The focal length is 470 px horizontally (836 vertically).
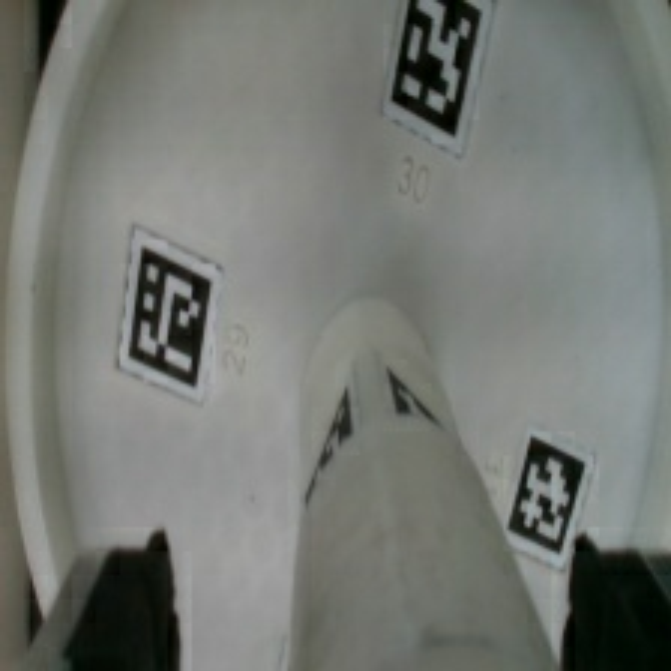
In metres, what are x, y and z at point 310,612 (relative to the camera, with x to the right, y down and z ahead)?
(-0.005, 0.024, 0.073)

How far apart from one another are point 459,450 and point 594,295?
0.265 feet

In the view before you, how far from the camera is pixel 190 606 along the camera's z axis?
156 mm

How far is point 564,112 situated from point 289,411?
0.314ft

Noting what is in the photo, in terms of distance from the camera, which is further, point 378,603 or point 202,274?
point 202,274

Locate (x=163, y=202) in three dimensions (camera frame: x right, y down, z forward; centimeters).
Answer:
(-5.0, -2.0, 13.5)

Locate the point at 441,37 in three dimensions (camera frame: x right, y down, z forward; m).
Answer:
(0.028, -0.046, 0.133)

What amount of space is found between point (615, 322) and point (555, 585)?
54 millimetres

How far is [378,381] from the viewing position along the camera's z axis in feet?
0.358

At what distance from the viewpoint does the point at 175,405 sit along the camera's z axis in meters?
0.145

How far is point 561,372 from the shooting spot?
15.1cm

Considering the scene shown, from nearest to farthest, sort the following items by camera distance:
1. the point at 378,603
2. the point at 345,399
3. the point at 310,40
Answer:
the point at 378,603 < the point at 345,399 < the point at 310,40

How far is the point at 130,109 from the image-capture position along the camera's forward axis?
0.130m

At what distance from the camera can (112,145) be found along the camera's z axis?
0.431 feet

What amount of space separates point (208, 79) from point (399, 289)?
2.53 inches

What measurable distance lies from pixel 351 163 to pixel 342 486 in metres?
0.068

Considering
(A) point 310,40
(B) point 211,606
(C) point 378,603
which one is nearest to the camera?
(C) point 378,603

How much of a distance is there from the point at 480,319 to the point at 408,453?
70 mm

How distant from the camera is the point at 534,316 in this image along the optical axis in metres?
0.147

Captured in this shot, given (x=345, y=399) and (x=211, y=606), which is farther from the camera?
(x=211, y=606)

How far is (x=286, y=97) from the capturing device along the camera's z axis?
0.133 m

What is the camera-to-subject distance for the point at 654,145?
0.447ft
